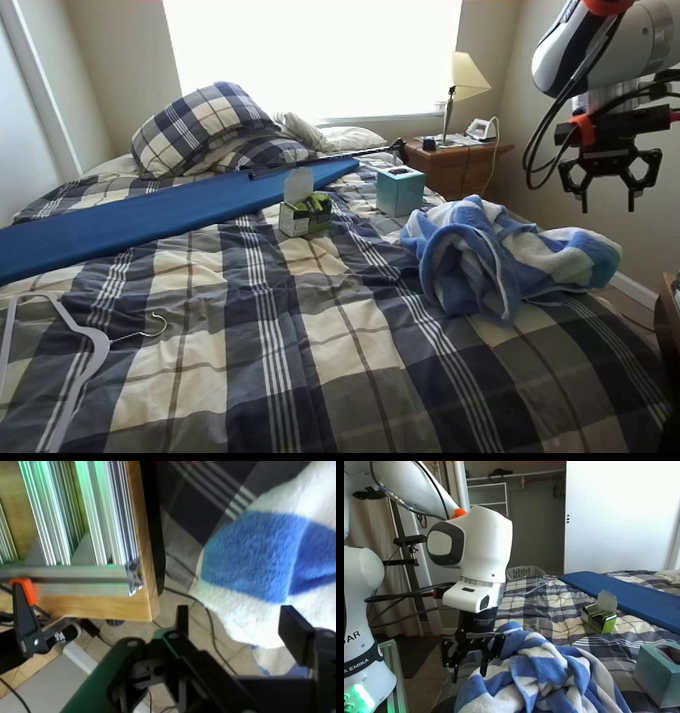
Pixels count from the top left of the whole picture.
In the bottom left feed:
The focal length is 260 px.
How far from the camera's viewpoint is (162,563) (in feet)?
1.368

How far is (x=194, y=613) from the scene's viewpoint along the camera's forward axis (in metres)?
1.233

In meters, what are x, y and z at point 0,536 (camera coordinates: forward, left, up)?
(0.358, 0.219, 0.067)

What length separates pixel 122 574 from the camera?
1.002 feet

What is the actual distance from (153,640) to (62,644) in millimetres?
1494

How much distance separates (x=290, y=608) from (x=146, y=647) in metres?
0.091

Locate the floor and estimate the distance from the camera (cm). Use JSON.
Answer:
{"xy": [169, 612], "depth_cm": 126.4}

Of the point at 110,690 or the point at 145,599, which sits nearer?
the point at 110,690

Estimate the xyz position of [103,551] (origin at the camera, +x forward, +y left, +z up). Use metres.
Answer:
(0.293, 0.071, 0.039)

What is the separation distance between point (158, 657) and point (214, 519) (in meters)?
0.278

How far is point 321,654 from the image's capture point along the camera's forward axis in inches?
3.76

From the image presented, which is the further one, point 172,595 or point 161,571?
point 172,595

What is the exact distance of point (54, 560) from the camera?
323mm

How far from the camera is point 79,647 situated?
1500 mm

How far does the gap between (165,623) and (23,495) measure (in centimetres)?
101.7

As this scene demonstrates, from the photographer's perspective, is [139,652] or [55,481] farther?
[55,481]

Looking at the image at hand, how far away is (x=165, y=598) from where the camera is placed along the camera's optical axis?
1242 millimetres

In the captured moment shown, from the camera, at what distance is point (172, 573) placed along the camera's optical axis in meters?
0.468
